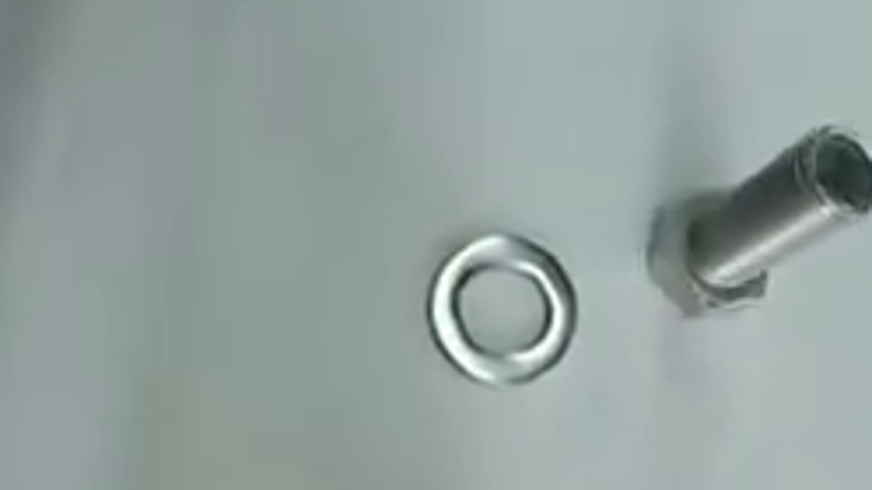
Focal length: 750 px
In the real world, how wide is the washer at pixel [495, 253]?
0.035 m.
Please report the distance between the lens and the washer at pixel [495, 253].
0.177 m.
